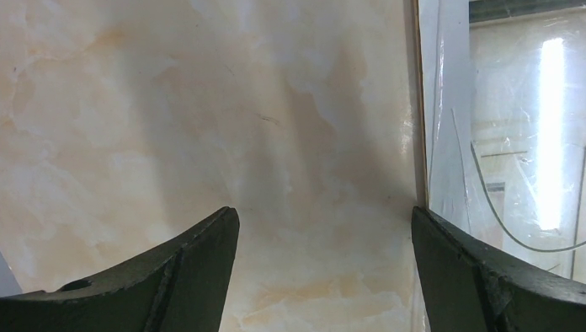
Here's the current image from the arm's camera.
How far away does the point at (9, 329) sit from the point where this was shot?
About 5 centimeters.
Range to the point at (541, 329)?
About 6 centimeters.
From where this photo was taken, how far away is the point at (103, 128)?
About 16 centimeters.
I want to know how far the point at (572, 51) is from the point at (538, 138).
About 3 centimeters.
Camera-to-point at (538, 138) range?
About 12 centimeters.
